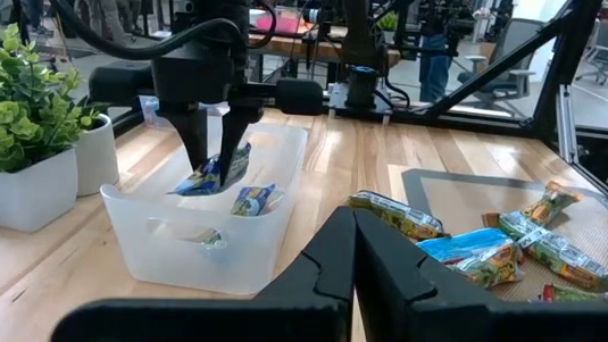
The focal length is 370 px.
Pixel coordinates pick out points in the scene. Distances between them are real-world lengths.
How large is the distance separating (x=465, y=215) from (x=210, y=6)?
0.357m

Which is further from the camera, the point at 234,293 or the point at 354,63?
the point at 354,63

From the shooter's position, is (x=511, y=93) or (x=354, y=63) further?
(x=511, y=93)

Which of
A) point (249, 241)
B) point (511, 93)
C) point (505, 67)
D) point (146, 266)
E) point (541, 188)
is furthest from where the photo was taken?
point (511, 93)

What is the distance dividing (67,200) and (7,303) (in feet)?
0.410

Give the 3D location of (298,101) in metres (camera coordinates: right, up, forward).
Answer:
(-0.004, 0.057, 0.302)

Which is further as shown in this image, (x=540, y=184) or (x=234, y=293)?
(x=540, y=184)

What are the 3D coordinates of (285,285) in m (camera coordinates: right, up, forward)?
(-0.003, -0.019, 0.062)

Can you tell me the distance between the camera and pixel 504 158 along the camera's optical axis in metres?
0.607

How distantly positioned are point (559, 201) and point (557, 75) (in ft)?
1.171

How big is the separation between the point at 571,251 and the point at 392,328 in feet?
1.167

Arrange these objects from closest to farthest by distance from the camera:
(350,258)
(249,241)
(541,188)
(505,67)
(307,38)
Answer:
(350,258)
(249,241)
(541,188)
(505,67)
(307,38)

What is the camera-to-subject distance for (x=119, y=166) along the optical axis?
0.497 meters

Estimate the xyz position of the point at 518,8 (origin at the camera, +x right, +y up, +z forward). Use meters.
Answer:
(2.099, 1.589, 3.419)

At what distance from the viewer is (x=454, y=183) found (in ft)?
1.675

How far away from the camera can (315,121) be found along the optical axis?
70.7 centimetres

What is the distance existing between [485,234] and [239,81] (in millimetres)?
277

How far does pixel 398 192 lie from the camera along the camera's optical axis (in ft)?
1.564

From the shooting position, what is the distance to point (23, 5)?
3629mm

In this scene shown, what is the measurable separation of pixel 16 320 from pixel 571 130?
0.803 m

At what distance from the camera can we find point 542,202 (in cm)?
43.4

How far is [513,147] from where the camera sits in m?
0.662

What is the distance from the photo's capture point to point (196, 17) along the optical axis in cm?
28.0
